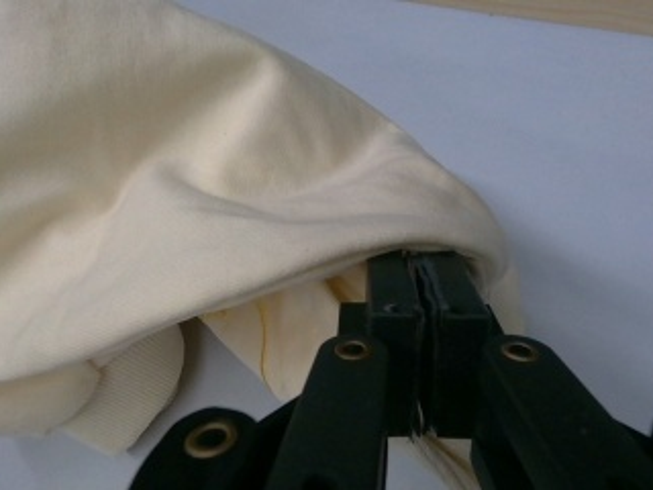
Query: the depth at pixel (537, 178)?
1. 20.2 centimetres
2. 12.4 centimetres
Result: 1
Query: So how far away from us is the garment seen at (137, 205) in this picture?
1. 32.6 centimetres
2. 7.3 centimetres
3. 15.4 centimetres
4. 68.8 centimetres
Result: 3
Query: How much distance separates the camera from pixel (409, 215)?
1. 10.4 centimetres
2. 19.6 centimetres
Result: 1
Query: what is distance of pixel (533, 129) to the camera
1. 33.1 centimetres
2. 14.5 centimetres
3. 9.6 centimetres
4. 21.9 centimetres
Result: 4
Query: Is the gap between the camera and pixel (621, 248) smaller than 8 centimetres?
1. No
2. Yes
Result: 1
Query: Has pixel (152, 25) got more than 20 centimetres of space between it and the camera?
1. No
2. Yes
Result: 1
